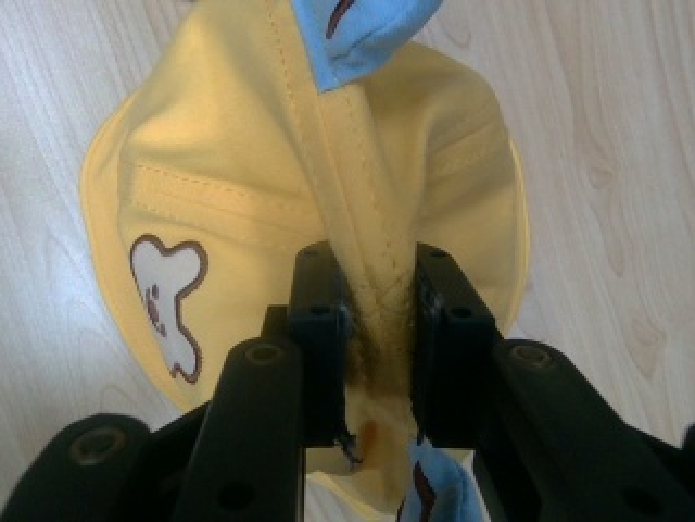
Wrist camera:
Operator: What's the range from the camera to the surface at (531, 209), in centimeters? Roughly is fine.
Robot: 27
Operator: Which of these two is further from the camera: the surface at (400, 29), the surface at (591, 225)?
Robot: surface at (591, 225)
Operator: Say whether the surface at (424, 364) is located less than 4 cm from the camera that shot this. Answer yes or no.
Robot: no
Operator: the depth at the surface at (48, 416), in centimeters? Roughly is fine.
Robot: 22
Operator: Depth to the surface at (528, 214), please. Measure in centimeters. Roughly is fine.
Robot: 26
